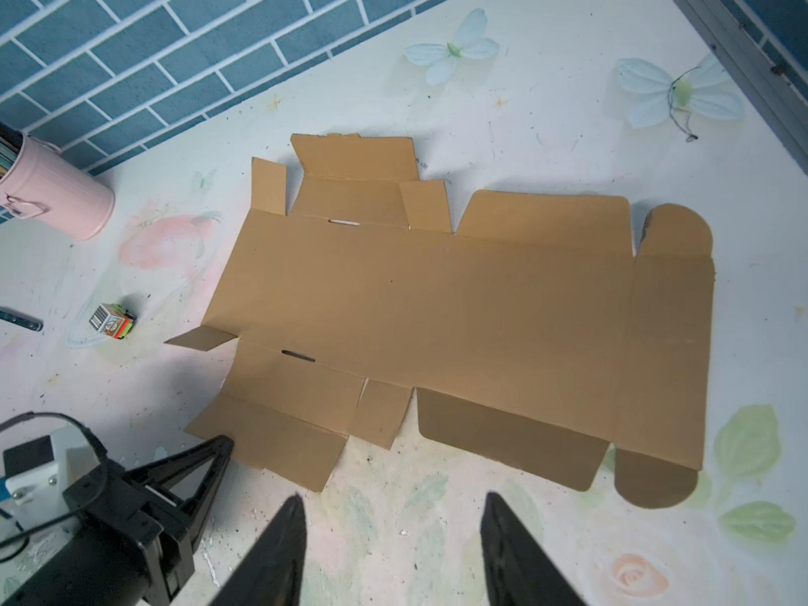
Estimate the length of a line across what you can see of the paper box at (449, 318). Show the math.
Physical size ≈ 47.6 cm
Edges: (209, 306), (709, 332)
Apparent size = √((709 - 209)² + (332 - 306)²) = 501 px
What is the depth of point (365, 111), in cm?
43.4
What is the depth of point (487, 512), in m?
0.087
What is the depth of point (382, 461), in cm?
29.7
